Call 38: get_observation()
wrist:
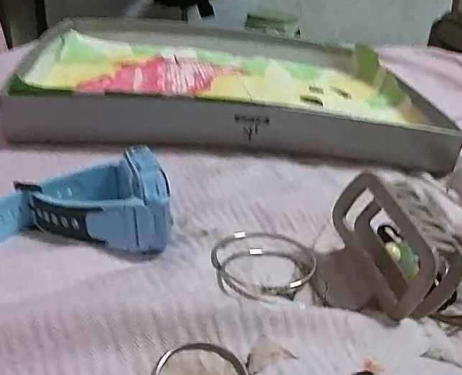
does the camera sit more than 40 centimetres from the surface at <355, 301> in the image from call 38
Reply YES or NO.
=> NO
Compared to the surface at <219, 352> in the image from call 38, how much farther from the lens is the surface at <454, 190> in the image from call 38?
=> 17.0 centimetres
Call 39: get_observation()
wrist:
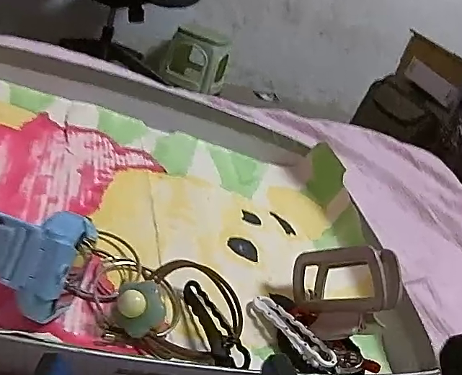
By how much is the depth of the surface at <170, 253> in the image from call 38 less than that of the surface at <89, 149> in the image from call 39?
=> 9.7 centimetres
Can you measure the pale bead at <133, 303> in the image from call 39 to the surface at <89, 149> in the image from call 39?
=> 14.6 centimetres
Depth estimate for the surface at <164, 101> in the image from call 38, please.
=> 26.9 centimetres
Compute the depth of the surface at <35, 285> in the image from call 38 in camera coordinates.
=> 15.9 centimetres
